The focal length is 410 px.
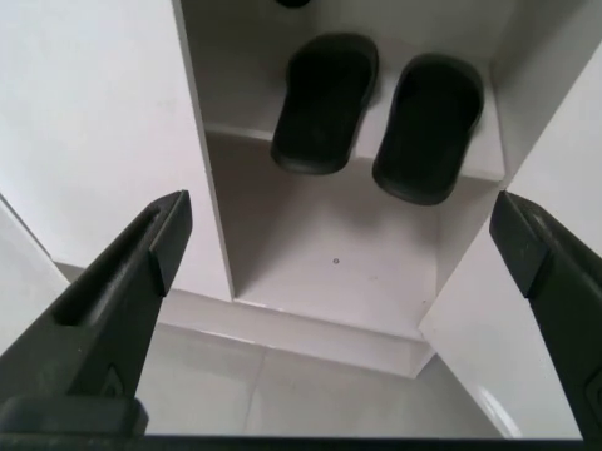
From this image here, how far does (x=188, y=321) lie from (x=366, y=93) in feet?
1.40

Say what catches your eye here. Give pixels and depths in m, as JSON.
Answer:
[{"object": "black slippers", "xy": [321, 102], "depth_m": 0.394}]

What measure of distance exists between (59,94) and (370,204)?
0.40 m

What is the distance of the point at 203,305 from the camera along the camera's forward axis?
2.107 feet

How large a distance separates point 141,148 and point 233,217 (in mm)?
239

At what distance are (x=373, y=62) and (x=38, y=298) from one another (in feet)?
2.04

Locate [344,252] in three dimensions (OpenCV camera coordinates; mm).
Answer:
(58, 36, 545)

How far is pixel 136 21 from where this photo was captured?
26.9 centimetres

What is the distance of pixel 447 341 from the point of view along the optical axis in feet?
1.42

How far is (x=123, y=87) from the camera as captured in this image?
12.22 inches

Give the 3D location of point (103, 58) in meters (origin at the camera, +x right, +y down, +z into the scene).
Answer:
(-0.139, -0.118, 0.296)

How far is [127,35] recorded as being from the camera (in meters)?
0.28

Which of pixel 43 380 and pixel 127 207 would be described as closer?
pixel 43 380

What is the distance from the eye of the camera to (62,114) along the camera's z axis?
34.8 cm

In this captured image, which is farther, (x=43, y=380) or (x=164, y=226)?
(x=164, y=226)

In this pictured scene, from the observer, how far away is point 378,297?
50.6cm

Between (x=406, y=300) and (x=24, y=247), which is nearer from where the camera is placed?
(x=406, y=300)

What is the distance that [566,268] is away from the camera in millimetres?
100
